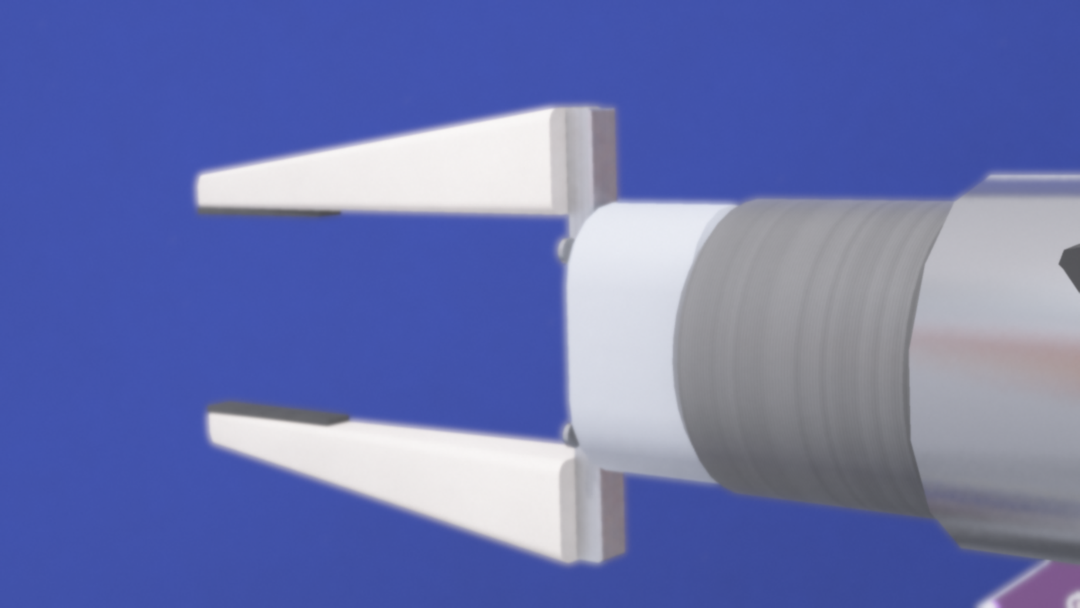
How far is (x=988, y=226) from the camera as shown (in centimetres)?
27.1

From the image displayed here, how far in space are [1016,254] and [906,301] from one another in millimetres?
19

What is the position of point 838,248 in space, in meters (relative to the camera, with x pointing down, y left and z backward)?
(-0.009, -0.048, -0.288)

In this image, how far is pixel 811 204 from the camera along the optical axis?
30.4 cm

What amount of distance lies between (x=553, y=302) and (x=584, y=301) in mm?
1081

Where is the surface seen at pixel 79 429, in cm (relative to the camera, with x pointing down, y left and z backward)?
(9.6, 35.4, -138.3)

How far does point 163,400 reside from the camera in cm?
138.8

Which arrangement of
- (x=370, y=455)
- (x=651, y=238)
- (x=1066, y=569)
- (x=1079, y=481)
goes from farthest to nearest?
(x=1066, y=569), (x=370, y=455), (x=651, y=238), (x=1079, y=481)

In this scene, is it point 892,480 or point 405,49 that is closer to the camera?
point 892,480

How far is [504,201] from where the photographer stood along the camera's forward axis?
1.119 ft

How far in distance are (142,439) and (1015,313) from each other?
118.6 cm

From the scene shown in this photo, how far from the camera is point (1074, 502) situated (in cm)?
26.0

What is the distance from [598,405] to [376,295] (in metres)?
1.092

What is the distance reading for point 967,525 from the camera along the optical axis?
27.6cm

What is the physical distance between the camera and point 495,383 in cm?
138.9

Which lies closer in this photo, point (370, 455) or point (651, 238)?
point (651, 238)

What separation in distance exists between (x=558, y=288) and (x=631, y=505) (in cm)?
17.8

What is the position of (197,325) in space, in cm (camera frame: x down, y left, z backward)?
(1.7, 26.7, -140.2)

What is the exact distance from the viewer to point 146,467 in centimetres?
137.6

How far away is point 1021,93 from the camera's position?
1442 millimetres

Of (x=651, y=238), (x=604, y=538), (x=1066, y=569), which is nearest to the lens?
(x=651, y=238)

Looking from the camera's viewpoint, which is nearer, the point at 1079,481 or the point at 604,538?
the point at 1079,481
